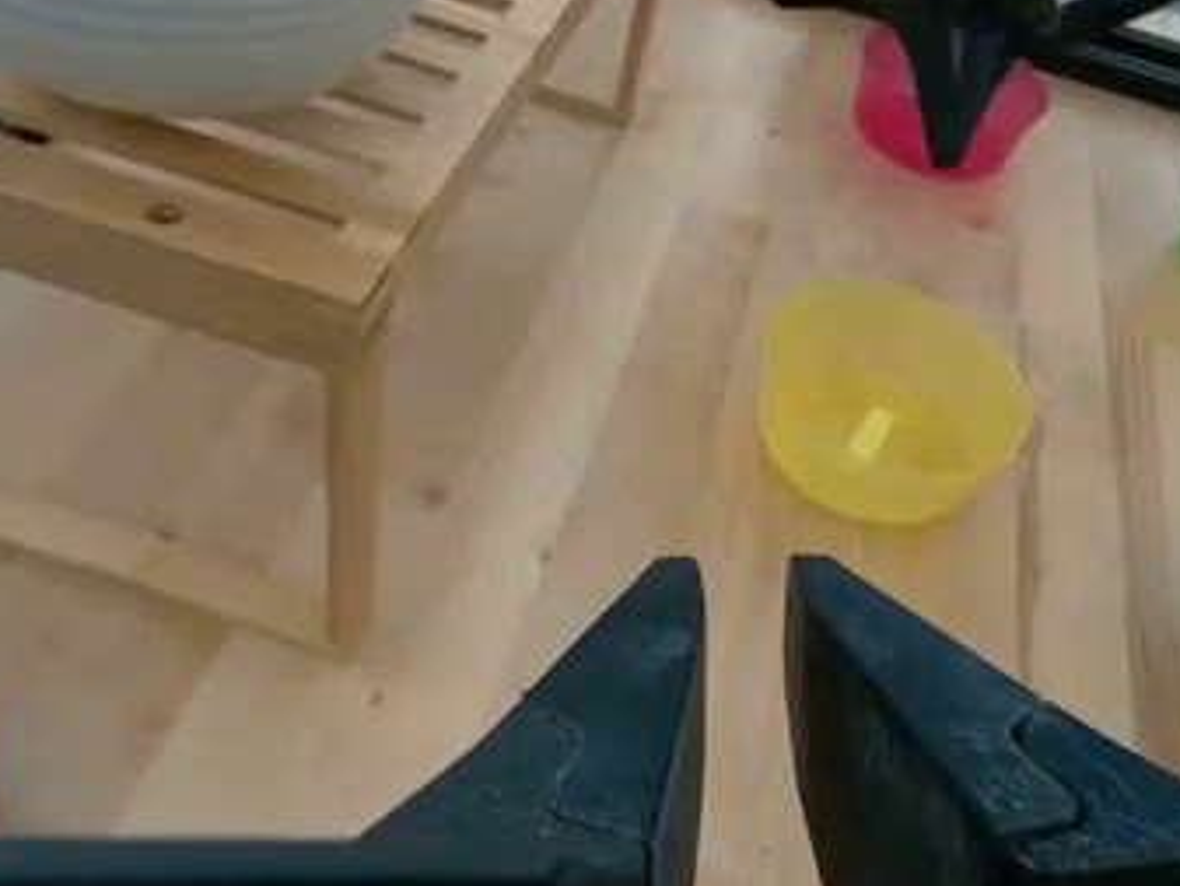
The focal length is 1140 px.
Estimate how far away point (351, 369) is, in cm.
28.9
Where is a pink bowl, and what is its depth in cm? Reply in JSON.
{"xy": [887, 106], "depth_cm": 68.3}
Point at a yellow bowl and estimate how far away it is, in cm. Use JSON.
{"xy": [894, 404], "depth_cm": 53.2}
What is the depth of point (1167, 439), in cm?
55.7
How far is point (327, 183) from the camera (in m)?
0.30
